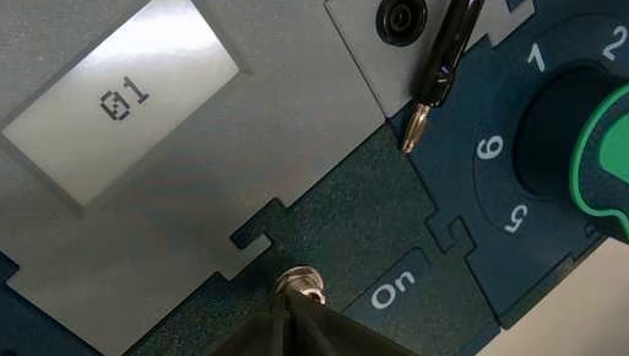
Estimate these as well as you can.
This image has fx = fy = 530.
How much distance separates the camera from the point at (265, 289)?
Answer: 15.0 centimetres.
Give me the range from the camera to the point at (223, 308).
Answer: 14.5 centimetres.
How much is the distance from the point at (515, 59) to the point at (564, 4)?
Answer: 2.2 centimetres.
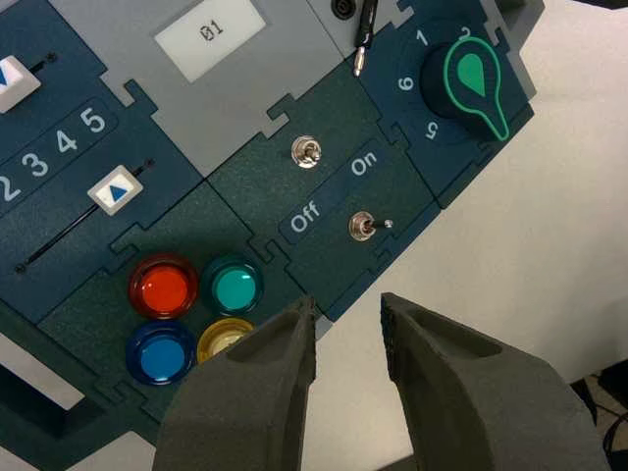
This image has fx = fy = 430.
How much distance separates the camera from the point at (278, 97)?
Answer: 22.1 centimetres.
Give me the range from the camera to the point at (500, 328).
Answer: 40.9 centimetres.
How much is the distance from the point at (71, 78) to the point at (531, 229)?
Answer: 40.0 centimetres.
